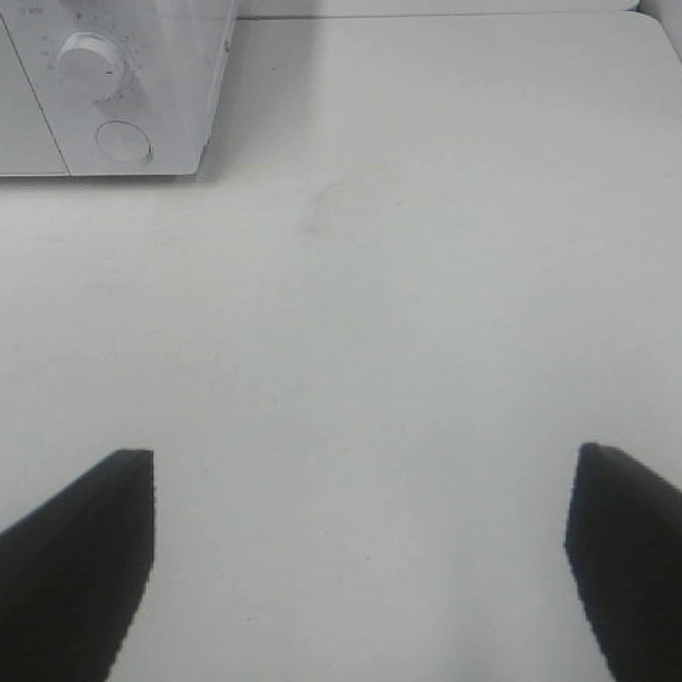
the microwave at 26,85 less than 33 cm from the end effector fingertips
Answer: No
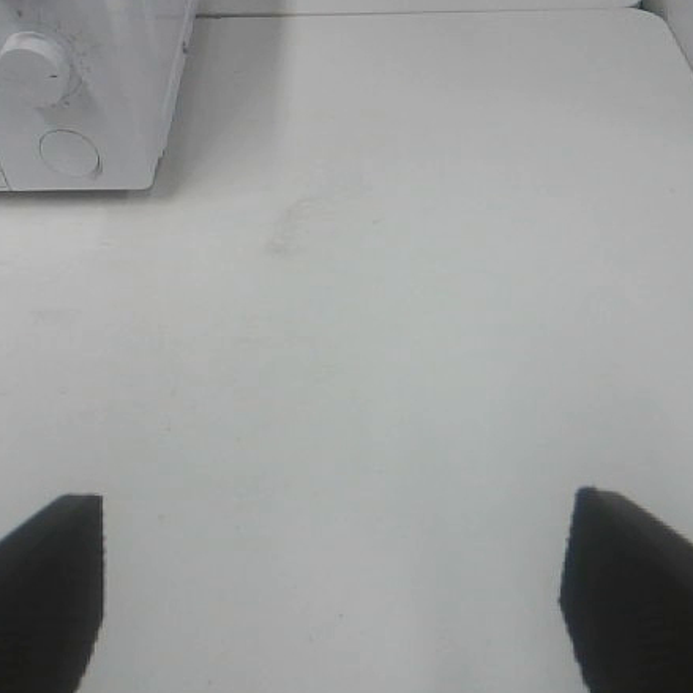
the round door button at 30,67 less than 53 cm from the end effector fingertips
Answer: Yes
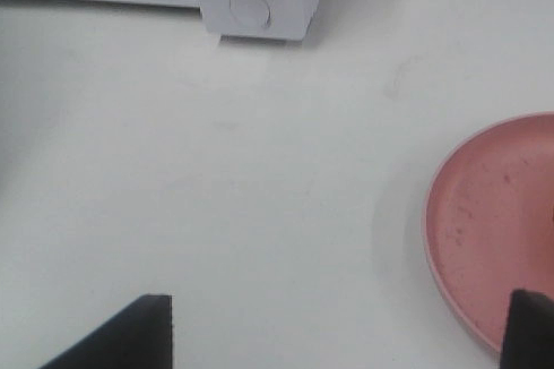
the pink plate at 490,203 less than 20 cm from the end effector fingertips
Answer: No
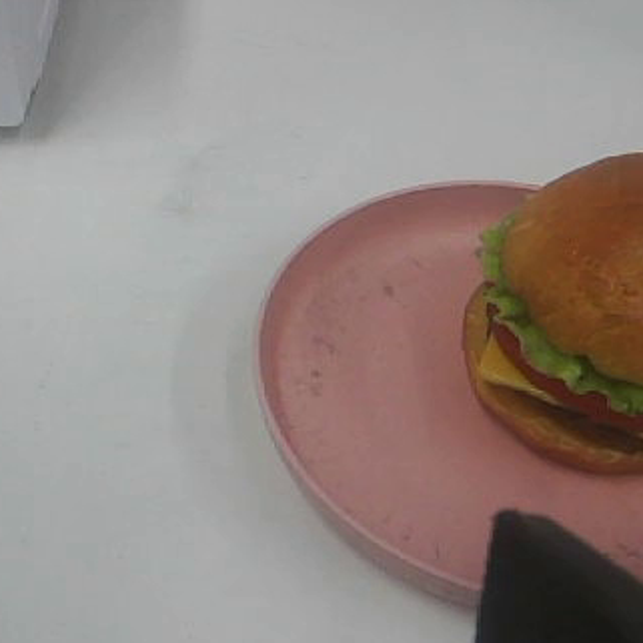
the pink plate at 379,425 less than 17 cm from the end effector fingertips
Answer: No
